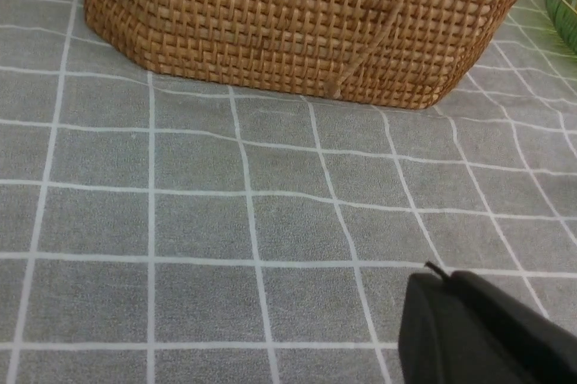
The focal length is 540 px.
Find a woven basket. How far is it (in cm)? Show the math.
Pixel: (300, 22)
Endpoints: (95, 33), (494, 33)
Span in the image = 494 - 95 = 399 px
True span ≈ 24.5 cm
Distance from the camera = focal length · true span / span in the image = 540 · 24.5 / 399 = 33.2 cm
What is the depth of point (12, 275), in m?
0.212
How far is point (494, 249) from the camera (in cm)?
29.9
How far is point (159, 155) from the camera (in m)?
0.281
